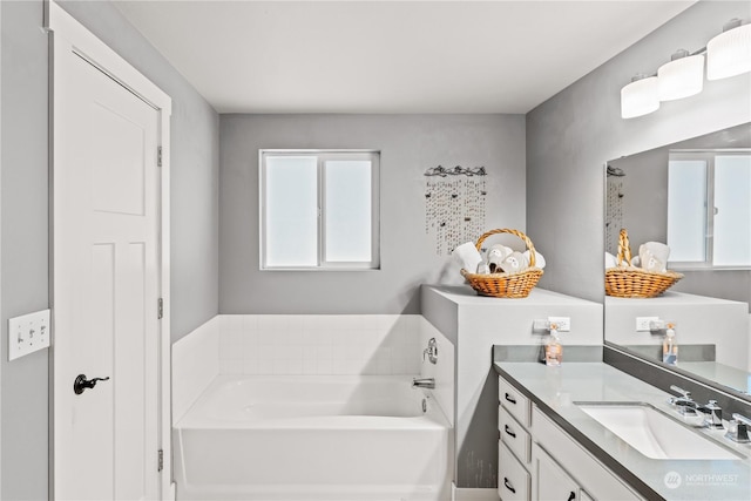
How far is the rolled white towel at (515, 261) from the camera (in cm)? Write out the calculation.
Opposite edges: (501, 263), (529, 263)
True size ≈ 17.2 cm
Apparent size = 529 - 501 = 28 px
Focal length ≈ 490 px
Distance = focal length · true size / apparent size = 490 · 17.2 / 28 = 301.0 cm
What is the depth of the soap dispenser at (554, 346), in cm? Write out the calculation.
Opposite edges: (553, 323), (553, 365)
True size ≈ 22.9 cm
Apparent size = 365 - 323 = 42 px
Distance = focal length · true size / apparent size = 490 · 22.9 / 42 = 267.2 cm
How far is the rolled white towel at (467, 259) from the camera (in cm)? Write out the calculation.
Opposite edges: (460, 244), (477, 272)
True size ≈ 21.7 cm
Apparent size = √((477 - 460)² + (272 - 244)²) = 33 px
Distance = focal length · true size / apparent size = 490 · 21.7 / 33 = 322.2 cm
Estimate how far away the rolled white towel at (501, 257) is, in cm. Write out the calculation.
Opposite edges: (496, 244), (496, 272)
True size ≈ 17.6 cm
Apparent size = 272 - 244 = 28 px
Distance = focal length · true size / apparent size = 490 · 17.6 / 28 = 308.0 cm
